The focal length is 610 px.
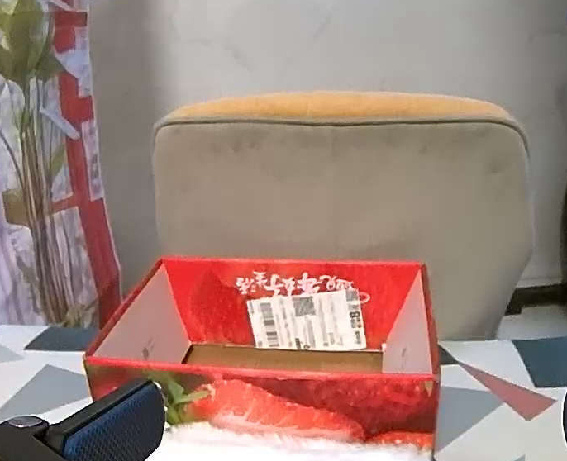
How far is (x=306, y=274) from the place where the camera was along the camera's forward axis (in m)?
0.69

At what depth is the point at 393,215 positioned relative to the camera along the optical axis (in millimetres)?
659

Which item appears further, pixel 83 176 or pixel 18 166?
pixel 83 176

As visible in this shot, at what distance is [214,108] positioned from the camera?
2.048ft

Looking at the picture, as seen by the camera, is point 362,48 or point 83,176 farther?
point 362,48

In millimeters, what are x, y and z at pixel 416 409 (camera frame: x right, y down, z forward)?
(105, 145, 477)

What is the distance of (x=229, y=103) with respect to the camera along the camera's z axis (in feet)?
2.05

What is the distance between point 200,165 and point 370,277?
0.22 m

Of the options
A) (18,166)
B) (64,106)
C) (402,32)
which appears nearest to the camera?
(18,166)

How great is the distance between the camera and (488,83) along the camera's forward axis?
179.4 centimetres

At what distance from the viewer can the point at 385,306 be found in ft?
2.27

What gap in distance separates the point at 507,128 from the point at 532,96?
136.1 cm

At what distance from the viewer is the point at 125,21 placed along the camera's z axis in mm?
1786

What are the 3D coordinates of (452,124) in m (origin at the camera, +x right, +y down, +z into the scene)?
(0.165, -0.106, 0.589)

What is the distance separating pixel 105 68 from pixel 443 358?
150.0 cm

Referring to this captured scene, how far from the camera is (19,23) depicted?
0.86 metres

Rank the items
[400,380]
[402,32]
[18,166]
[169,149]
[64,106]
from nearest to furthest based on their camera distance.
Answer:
[400,380], [169,149], [18,166], [64,106], [402,32]

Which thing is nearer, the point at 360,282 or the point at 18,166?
the point at 360,282

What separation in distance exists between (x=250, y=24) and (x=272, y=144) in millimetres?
1273

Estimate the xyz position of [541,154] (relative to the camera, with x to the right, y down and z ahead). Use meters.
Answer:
(0.824, -0.250, 1.855)

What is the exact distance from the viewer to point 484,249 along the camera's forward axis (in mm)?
702

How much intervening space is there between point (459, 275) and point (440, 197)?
0.13 metres

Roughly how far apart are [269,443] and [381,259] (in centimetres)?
31.1
